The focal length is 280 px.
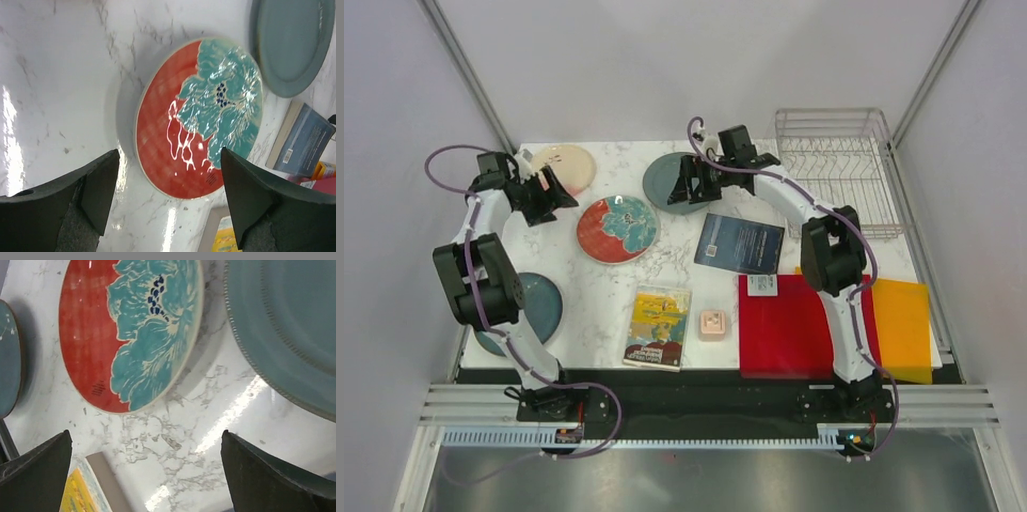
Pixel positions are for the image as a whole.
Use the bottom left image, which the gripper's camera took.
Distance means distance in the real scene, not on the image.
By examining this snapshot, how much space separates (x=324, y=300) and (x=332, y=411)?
0.08m

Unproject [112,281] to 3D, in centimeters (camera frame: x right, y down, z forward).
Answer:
(-6.4, -11.9, 32.2)

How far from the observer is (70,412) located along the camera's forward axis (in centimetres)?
39.9

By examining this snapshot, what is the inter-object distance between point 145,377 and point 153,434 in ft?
0.21

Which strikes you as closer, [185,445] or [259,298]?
[259,298]

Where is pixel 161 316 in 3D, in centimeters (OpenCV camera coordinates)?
(-0.7, -6.8, 27.9)

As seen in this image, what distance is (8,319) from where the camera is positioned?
486mm

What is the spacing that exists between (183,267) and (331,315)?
0.406 feet

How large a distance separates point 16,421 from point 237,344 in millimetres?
458

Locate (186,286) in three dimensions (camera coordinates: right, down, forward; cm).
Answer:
(1.6, -8.6, 25.1)

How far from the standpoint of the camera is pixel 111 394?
314 mm

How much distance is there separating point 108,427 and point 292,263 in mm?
255

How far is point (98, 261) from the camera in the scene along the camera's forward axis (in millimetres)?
330

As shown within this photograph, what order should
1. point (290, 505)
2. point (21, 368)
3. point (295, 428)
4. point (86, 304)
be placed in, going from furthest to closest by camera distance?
point (21, 368) > point (86, 304) > point (295, 428) > point (290, 505)

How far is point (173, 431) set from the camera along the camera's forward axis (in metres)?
0.29

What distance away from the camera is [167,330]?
0.27 m

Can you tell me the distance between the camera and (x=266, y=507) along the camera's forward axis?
0.10 m

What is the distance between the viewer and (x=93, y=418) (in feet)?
1.20

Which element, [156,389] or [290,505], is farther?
[156,389]

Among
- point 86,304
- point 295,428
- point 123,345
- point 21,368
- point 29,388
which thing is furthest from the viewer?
point 29,388

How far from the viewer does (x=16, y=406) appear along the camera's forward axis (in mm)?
511

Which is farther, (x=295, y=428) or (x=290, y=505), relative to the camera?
(x=295, y=428)
